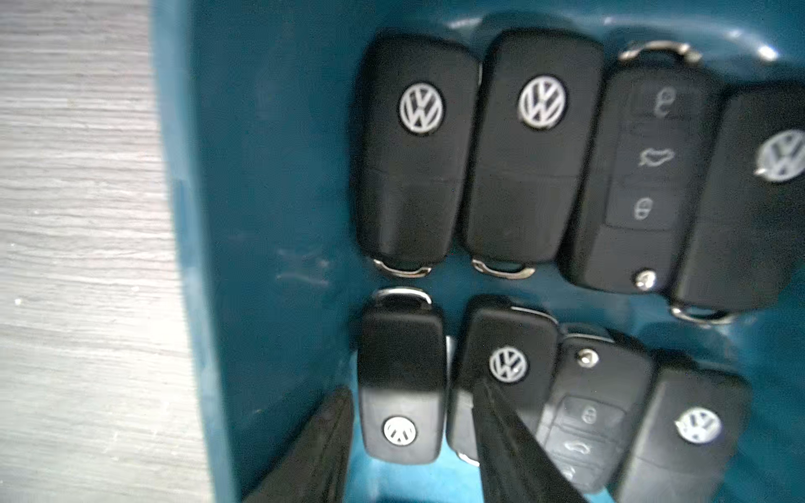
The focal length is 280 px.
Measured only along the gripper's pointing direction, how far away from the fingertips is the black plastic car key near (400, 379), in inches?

0.4 inches

